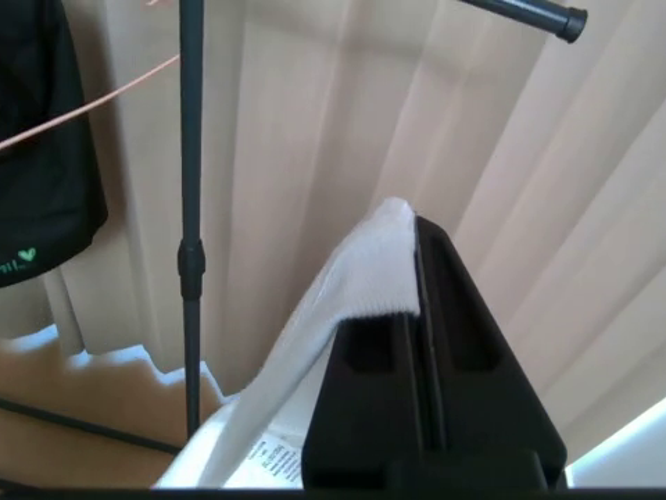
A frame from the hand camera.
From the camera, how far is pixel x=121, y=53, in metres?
Roughly 0.72 metres.
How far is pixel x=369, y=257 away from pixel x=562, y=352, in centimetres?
Roughly 101 centimetres.
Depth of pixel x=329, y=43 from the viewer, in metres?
Roughly 0.66 metres.
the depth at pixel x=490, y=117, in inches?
Roughly 26 inches.
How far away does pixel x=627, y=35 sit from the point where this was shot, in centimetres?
Roughly 53 centimetres.
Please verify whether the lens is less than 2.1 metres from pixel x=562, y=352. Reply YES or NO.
YES.
